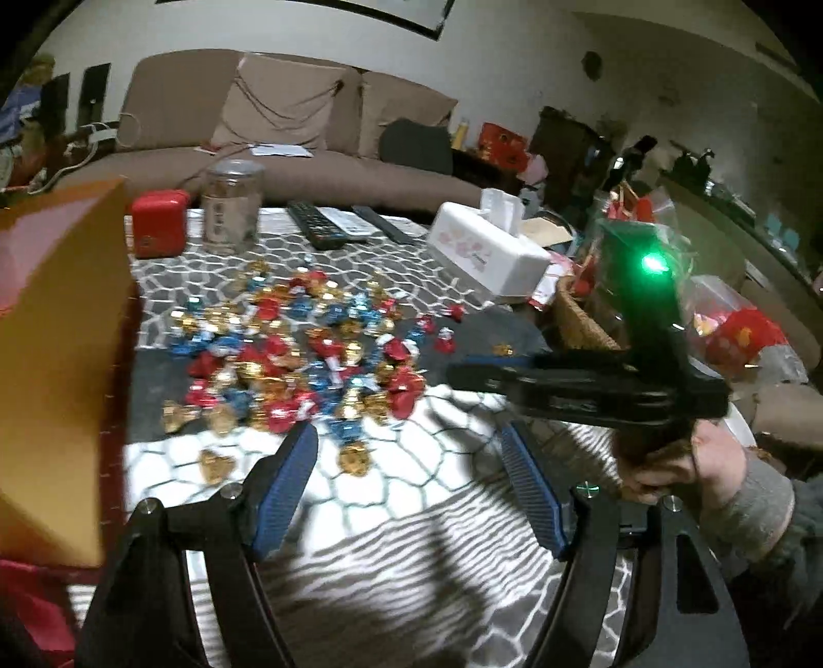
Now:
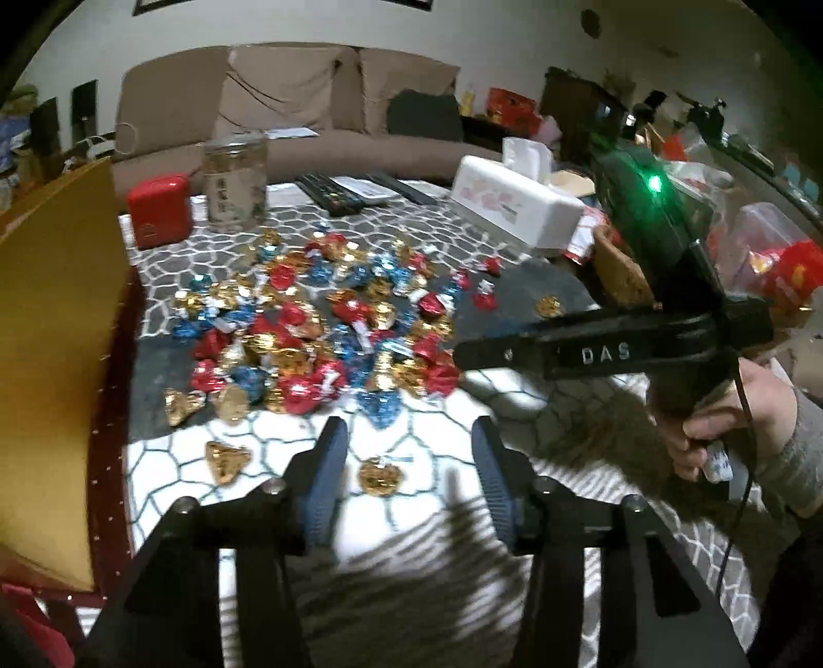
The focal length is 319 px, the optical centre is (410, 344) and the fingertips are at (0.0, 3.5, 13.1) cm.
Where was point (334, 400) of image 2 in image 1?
[307, 424]
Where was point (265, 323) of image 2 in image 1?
[253, 352]
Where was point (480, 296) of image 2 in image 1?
[440, 340]
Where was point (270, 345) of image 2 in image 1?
[257, 372]
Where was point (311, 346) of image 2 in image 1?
[291, 377]
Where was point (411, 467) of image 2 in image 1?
[366, 484]
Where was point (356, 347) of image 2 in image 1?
[328, 381]
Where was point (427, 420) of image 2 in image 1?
[382, 447]
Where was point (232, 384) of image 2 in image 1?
[223, 402]
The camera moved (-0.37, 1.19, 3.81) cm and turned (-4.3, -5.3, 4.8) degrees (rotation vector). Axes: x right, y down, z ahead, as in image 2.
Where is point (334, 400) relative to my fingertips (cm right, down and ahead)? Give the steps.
Same point in image 1: (307, 424)
Lens distortion: too large to triangulate
Estimated depth ≈ 18.0 cm
Right of the camera ≈ -4.5 cm
Down from the camera ≈ 3.2 cm
Offset = (right, down, depth) − fingertips = (-4.5, 3.2, 18.0) − (0.0, 3.5, 13.1) = (-4.5, -0.3, 4.9) cm
Between the fingers? no
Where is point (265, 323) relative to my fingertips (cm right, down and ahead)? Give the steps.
Same point in image 1: (253, 352)
Lens distortion: too large to triangulate
Estimated depth ≈ 19.5 cm
Right of the camera ≈ -9.6 cm
Down from the camera ≈ -1.4 cm
Offset = (right, down, depth) − fingertips = (-9.6, -1.4, 19.5) − (0.0, 3.5, 13.1) = (-9.6, -4.9, 6.4) cm
Between the fingers? no
